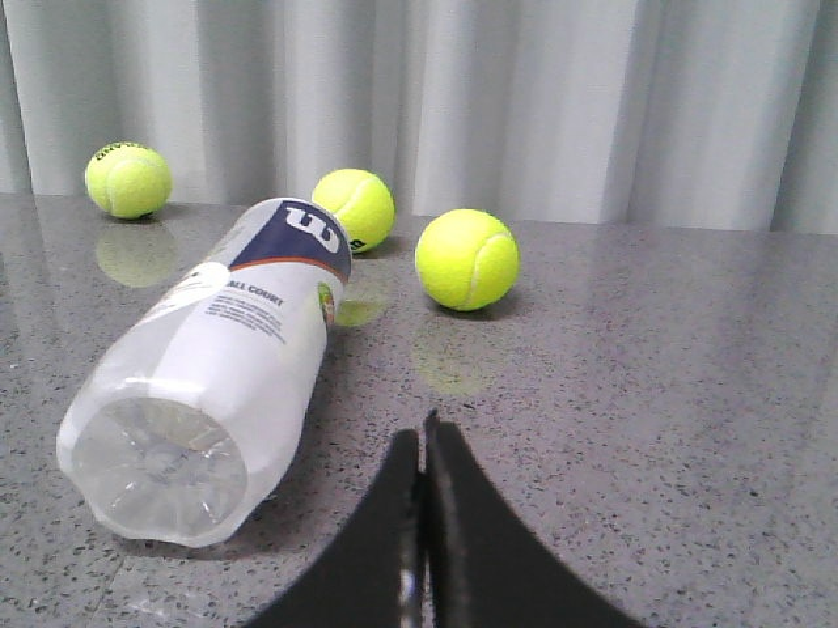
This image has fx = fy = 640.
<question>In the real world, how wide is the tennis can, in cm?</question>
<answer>7.4 centimetres</answer>
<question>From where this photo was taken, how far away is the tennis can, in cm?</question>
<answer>20.4 centimetres</answer>
